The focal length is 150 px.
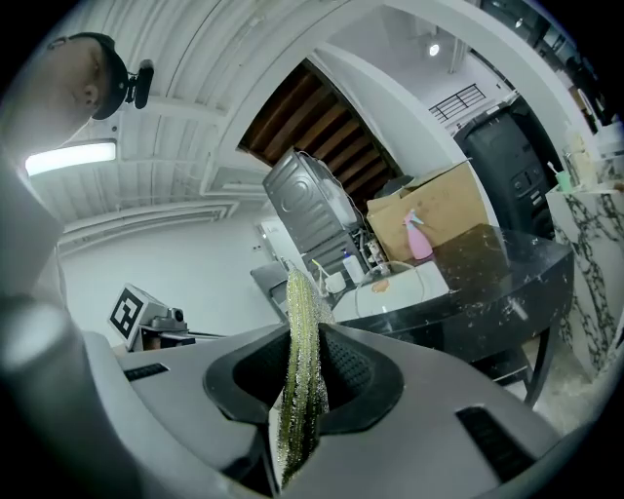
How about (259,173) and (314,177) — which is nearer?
(314,177)

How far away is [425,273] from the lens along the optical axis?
0.469 meters

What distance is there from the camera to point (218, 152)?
1363 millimetres

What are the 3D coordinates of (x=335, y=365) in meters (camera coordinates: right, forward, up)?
(0.015, 0.075, -0.071)

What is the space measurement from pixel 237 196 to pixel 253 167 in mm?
642

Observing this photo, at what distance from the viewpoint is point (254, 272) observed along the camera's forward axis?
2312mm

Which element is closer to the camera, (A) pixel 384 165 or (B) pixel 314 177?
(B) pixel 314 177

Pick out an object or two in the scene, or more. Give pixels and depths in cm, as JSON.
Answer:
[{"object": "lid", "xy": [399, 278], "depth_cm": 58.3}]

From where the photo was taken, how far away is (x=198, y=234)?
2038 millimetres

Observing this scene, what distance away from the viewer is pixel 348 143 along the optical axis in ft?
5.970

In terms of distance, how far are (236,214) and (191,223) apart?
35.12 inches

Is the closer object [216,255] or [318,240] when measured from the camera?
[318,240]

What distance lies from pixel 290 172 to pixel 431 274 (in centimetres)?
121.8

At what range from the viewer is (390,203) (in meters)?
1.009

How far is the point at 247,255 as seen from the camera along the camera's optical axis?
98.81 inches

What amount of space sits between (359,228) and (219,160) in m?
1.782

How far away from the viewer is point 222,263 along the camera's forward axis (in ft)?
6.986

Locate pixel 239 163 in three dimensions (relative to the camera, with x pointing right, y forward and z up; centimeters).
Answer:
(-95.8, 170.2, 115.1)
